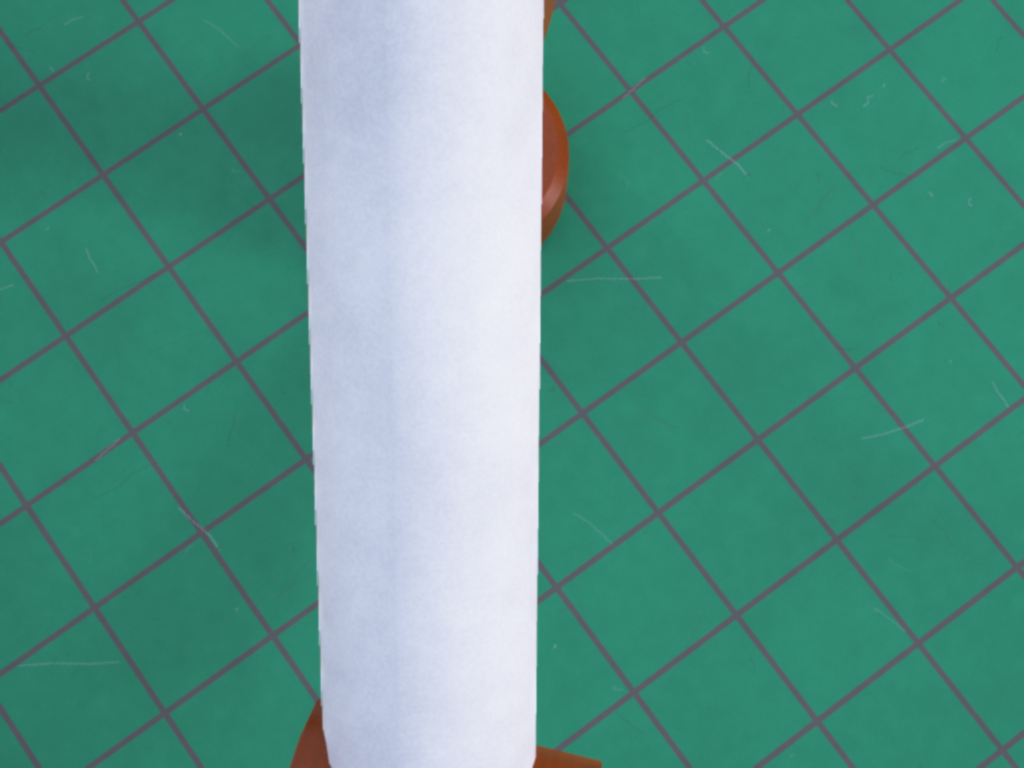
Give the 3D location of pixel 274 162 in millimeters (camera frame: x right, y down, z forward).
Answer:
(-92, -86, 647)

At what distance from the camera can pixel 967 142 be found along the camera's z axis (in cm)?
64.7

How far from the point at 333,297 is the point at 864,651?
344 millimetres

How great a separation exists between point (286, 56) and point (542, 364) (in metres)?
0.16

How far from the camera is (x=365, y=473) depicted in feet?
1.06

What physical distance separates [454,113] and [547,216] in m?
0.31

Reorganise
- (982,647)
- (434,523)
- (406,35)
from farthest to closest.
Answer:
(982,647), (434,523), (406,35)

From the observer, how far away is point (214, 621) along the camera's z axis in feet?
1.98

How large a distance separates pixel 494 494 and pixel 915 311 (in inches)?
13.60

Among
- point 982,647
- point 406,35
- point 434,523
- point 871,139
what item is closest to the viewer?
point 406,35

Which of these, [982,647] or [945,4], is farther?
[945,4]

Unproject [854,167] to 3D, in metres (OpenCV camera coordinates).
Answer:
(0.133, -0.084, 0.645)

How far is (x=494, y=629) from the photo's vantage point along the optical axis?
0.34 m

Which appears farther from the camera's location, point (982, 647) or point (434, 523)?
point (982, 647)

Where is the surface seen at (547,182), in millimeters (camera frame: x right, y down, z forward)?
(13, -74, 607)

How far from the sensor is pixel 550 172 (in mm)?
608

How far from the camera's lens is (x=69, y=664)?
59.9 cm

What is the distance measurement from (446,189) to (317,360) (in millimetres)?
46

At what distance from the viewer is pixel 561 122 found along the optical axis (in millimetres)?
616

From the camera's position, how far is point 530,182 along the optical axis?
0.32 meters

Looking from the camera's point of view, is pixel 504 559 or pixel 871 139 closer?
pixel 504 559

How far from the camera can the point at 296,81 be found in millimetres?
655
